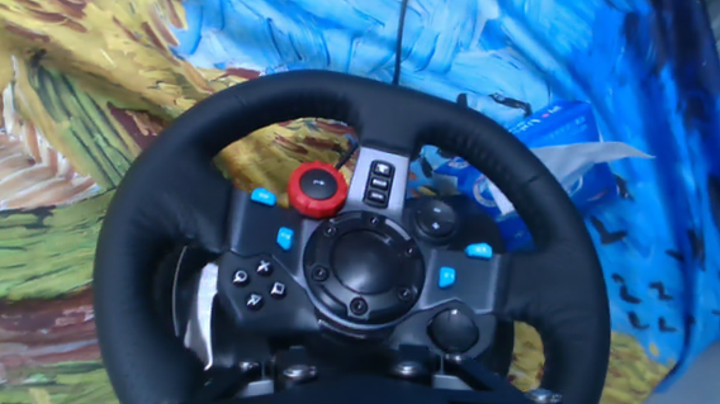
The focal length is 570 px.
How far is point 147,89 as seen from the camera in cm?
39.9

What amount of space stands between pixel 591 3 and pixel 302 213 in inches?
13.79

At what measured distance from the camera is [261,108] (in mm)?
346

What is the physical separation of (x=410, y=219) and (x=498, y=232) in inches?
4.60

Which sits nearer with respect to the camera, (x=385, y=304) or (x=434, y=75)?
(x=385, y=304)

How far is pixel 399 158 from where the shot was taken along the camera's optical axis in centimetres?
35.9

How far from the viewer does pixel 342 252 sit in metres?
0.316

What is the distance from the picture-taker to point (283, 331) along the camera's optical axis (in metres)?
0.294

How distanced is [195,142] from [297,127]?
0.468 feet

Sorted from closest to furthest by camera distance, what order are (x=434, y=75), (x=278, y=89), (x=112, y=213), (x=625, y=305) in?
(x=112, y=213), (x=278, y=89), (x=434, y=75), (x=625, y=305)

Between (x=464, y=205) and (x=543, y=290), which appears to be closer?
(x=543, y=290)

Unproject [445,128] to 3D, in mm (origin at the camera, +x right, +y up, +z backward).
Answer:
(55, 48, -369)

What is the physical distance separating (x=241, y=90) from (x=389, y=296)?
150mm

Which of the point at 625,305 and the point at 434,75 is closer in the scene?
the point at 434,75

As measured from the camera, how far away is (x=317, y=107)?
364 millimetres

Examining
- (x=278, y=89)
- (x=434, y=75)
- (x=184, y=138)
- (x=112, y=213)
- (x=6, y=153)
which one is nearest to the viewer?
(x=112, y=213)

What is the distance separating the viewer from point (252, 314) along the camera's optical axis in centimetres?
29.0

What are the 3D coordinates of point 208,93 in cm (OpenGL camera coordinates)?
(-11.2, 8.0, -42.3)

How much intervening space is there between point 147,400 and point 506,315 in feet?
0.617

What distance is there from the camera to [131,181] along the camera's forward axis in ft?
0.965

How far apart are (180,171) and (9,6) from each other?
18.3 cm

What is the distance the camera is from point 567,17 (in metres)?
0.504

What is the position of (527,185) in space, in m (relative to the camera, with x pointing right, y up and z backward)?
(0.104, 0.010, -0.354)
